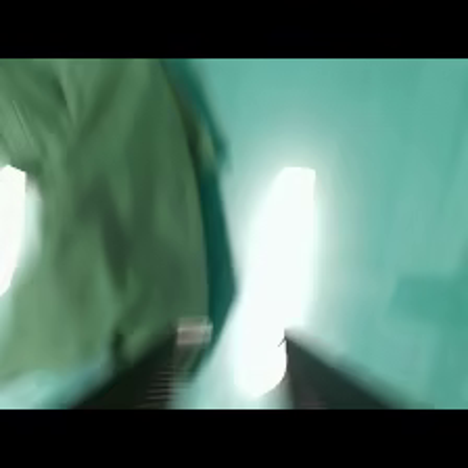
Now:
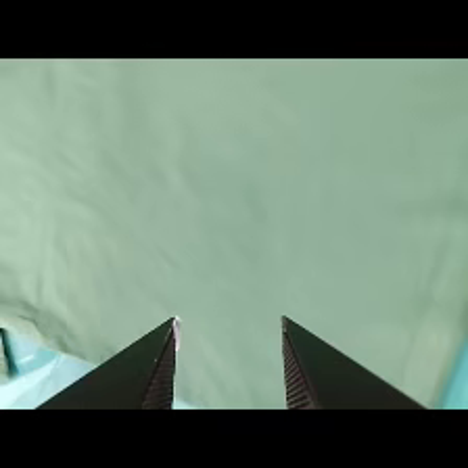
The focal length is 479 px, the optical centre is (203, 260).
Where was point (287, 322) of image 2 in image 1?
on the gripper
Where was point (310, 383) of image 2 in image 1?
on the gripper
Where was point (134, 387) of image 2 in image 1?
on the gripper
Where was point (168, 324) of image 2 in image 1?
on the gripper
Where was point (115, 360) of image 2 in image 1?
on the gripper
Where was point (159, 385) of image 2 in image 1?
on the gripper
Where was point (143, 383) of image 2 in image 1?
on the gripper
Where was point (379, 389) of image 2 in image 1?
on the gripper
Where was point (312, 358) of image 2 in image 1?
on the gripper
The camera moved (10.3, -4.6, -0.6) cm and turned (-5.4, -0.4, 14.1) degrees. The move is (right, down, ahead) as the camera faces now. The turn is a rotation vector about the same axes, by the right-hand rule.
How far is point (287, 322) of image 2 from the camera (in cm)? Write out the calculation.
Match in image 1: it moves with the camera, so can't triangulate
Estimated depth ≈ 15.9 cm
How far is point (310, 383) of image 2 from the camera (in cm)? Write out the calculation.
Match in image 1: it moves with the camera, so can't triangulate
Estimated depth ≈ 12.1 cm
